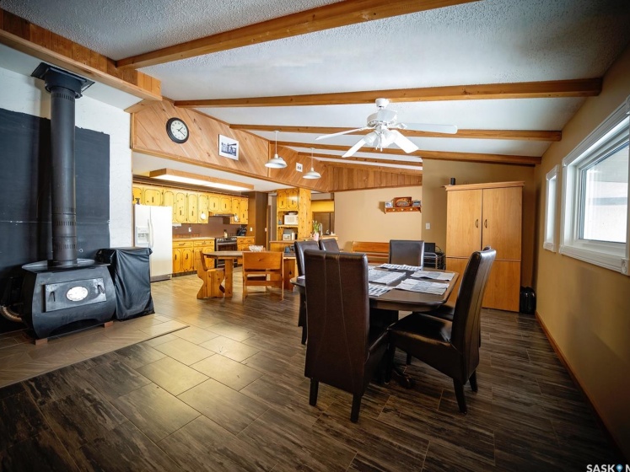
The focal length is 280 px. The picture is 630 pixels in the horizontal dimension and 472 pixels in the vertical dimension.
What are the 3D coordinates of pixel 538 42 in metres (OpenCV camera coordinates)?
(1.44, -1.26, 1.89)

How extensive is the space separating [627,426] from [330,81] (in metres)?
3.20

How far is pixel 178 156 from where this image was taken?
395 cm

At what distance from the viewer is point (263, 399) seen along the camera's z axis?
1.90 metres

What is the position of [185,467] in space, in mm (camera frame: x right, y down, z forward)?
(-657, 1162, 1339)

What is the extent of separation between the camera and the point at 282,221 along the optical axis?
7.76 meters

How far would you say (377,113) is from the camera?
8.41 ft

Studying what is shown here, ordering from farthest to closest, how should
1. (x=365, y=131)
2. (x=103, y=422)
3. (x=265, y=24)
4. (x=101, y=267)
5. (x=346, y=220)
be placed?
(x=346, y=220)
(x=365, y=131)
(x=101, y=267)
(x=265, y=24)
(x=103, y=422)

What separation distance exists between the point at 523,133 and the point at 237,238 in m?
7.04

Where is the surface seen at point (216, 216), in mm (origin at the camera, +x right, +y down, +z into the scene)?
(-3150, -626, 8486)

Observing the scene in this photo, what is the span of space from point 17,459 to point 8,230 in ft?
8.16

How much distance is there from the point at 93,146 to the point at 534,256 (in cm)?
644

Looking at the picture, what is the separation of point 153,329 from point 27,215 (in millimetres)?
1847

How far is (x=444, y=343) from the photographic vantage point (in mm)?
1866

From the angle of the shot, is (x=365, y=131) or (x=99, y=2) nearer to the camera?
(x=99, y=2)

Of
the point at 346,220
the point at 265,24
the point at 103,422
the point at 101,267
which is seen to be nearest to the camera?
the point at 103,422

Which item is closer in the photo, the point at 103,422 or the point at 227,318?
the point at 103,422

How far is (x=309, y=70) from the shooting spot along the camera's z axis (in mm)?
2622

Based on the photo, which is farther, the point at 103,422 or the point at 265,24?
the point at 265,24

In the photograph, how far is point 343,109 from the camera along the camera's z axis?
360cm

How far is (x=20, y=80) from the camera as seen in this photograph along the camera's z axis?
8.93ft

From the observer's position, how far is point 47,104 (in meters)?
2.92

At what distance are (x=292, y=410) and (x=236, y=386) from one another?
504mm
